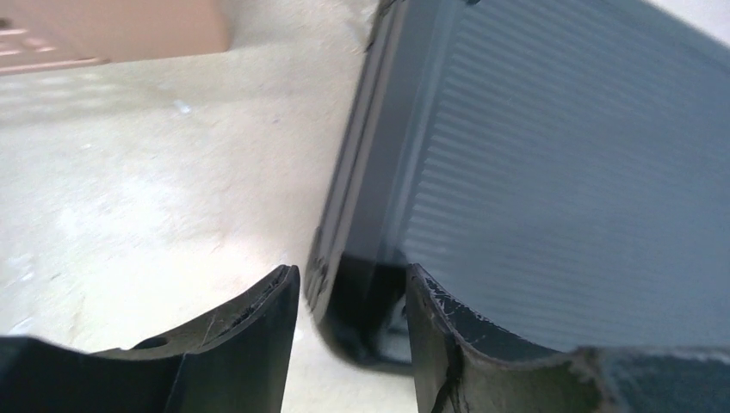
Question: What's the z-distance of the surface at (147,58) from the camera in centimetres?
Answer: The estimated depth of the surface at (147,58) from the camera is 20.3 cm.

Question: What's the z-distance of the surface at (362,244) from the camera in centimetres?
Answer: The estimated depth of the surface at (362,244) from the camera is 14.9 cm.

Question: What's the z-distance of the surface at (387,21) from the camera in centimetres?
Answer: The estimated depth of the surface at (387,21) from the camera is 19.4 cm.

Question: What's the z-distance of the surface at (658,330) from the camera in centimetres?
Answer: The estimated depth of the surface at (658,330) from the camera is 19.3 cm.

